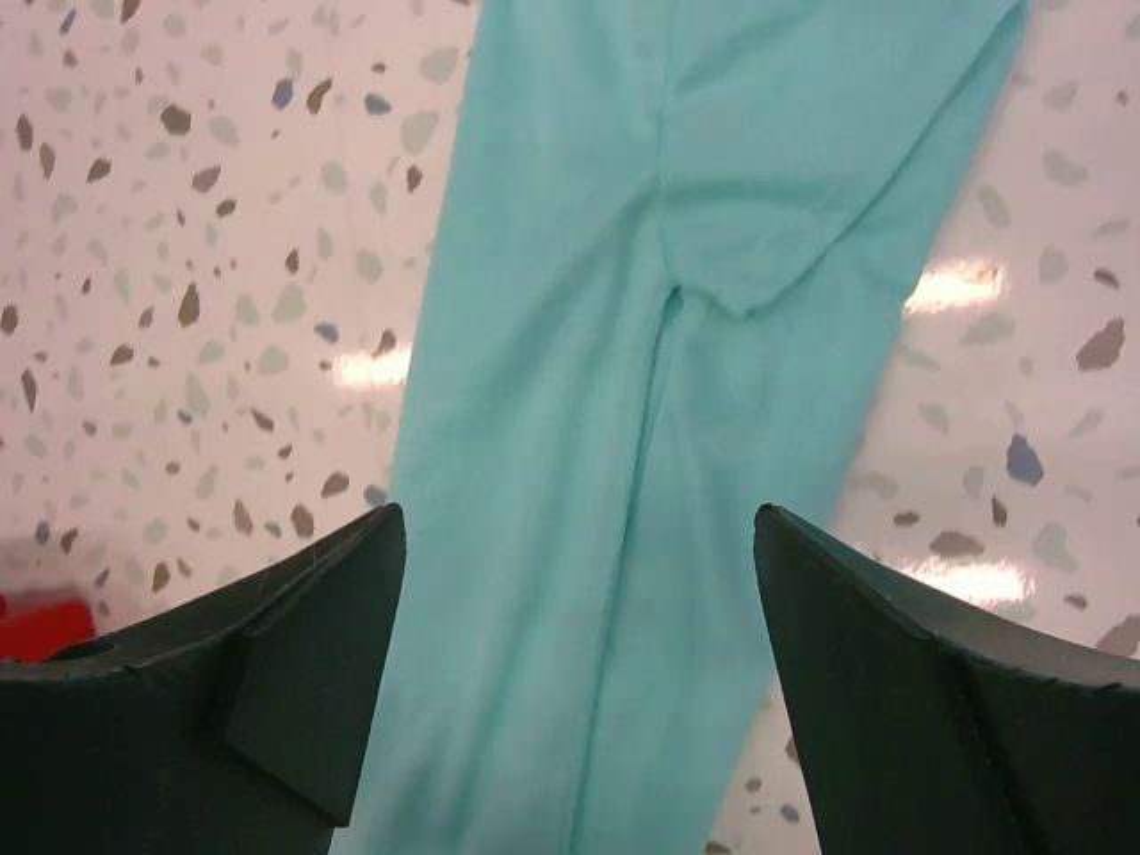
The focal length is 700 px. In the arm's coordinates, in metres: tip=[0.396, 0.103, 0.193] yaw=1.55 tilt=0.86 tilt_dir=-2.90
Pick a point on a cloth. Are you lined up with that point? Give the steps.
Cloth: pixel (702, 191)
Where the gripper would land if lowered straight down: (695, 458)
Gap right in the image ≈ 0.004 m
Gap up in the image ≈ 0.119 m
Image right, in the arm's axes = (cos(yaw), sin(yaw)) = (cos(1.55), sin(1.55)) = (0.021, 1.000)
Image up, in the arm's axes = (-sin(yaw), cos(yaw)) = (-1.000, 0.021)
Move = gap right × image right + gap up × image up = 0.004 × (0.021, 1.000) + 0.119 × (-1.000, 0.021) = (-0.119, 0.006) m
Goal = tip + move = (0.396, 0.103) + (-0.119, 0.006) = (0.277, 0.109) m
Distance to move = √((-0.119)² + 0.006²) = 0.119 m
Lined up (within 0.02 m)? 0.119 ≥ 0.02, so no
